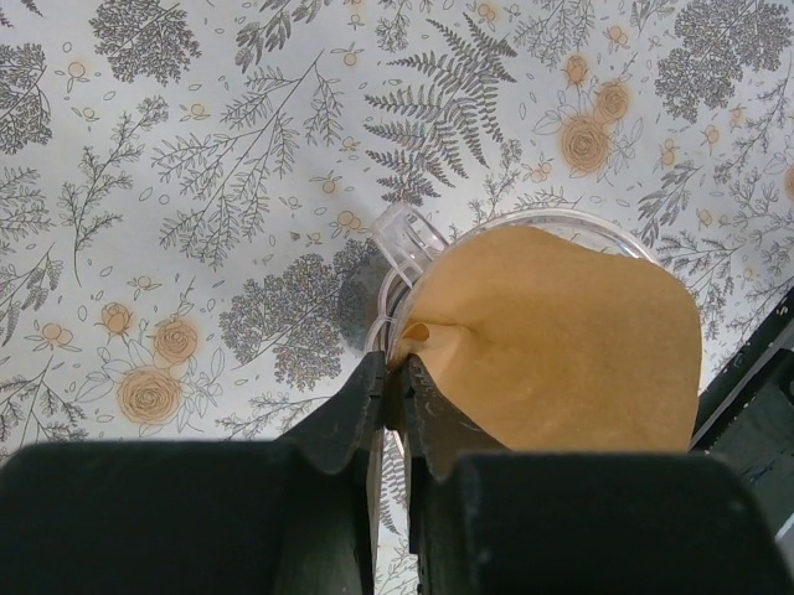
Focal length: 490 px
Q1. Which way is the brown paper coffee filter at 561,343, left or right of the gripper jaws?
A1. Right.

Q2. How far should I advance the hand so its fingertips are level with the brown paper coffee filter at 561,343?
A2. 2.3 cm.

